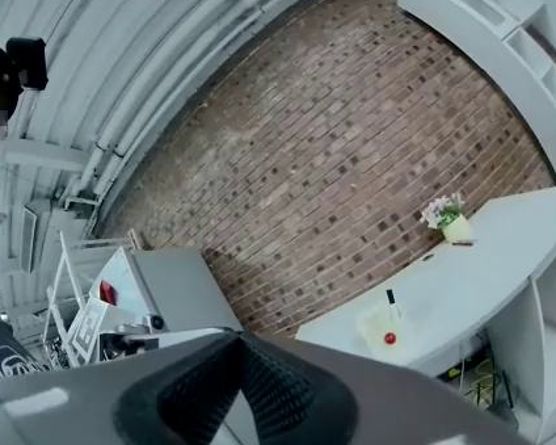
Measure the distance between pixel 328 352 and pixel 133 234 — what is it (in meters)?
1.764

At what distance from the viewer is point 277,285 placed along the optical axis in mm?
1106

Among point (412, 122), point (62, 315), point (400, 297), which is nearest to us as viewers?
point (400, 297)

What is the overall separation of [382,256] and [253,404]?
1024mm

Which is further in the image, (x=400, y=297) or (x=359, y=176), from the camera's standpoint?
(x=359, y=176)

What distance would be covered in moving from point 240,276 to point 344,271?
1.960 feet

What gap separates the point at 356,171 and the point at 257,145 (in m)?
0.578

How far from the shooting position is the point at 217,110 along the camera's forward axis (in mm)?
1257

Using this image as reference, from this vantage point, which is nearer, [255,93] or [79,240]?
[255,93]

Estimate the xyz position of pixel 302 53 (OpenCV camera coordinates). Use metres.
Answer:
(0.198, -1.084, 1.088)

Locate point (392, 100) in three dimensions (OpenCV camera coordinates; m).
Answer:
(0.637, -0.650, 0.946)

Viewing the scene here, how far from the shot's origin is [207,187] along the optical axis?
1259mm

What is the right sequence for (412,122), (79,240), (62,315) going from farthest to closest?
(79,240) → (62,315) → (412,122)

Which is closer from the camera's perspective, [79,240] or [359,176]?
[359,176]

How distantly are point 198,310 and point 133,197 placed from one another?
1306 millimetres

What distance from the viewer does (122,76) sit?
1072 mm

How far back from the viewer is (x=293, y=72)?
110.4cm

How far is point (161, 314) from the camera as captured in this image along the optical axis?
2.243 ft

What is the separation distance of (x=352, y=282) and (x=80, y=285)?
1603mm

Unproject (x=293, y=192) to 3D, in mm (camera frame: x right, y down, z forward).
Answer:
(84, -165, 1095)

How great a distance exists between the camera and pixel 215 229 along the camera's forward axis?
48.56 inches

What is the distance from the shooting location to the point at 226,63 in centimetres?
125.4

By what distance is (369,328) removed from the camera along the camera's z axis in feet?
1.574
